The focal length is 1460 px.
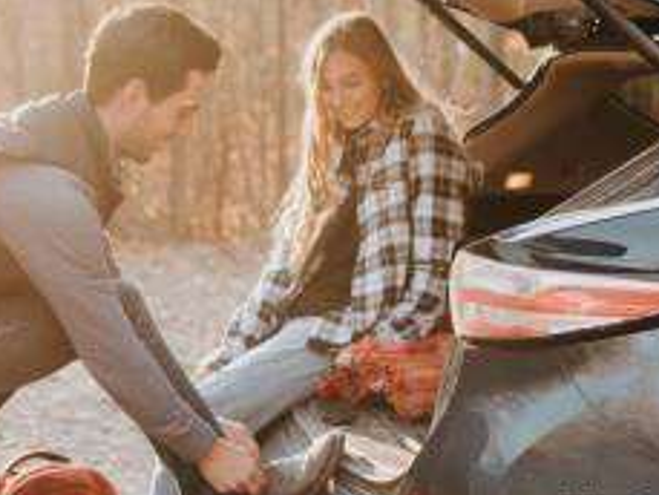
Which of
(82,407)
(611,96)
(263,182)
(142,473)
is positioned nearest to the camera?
(611,96)

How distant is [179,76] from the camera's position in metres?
3.55

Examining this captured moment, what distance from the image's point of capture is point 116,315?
10.9 feet

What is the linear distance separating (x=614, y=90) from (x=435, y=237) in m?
0.73

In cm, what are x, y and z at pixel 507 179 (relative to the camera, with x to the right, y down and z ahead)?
(59, -22, 486)

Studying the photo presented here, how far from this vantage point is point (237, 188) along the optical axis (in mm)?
23505

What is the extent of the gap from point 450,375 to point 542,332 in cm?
28

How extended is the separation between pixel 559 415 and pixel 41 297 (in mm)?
1316

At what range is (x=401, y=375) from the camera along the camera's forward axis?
4155 mm

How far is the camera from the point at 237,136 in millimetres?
22023

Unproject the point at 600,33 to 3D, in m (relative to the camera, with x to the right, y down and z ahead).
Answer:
(0.77, -0.61, 4.24)

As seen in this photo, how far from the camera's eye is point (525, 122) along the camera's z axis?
4758 mm

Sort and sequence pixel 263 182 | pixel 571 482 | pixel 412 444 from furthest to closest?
pixel 263 182
pixel 412 444
pixel 571 482

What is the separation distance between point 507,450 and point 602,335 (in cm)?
31

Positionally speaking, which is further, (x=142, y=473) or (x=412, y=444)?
(x=142, y=473)

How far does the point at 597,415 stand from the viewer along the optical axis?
9.48 feet

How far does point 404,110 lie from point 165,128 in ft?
4.25

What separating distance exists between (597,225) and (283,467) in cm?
110

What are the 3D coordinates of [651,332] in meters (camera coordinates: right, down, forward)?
(0.64, 0.17, 2.89)

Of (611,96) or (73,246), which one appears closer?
(73,246)

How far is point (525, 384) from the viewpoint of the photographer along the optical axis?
9.74 ft

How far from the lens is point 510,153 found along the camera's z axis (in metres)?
4.84
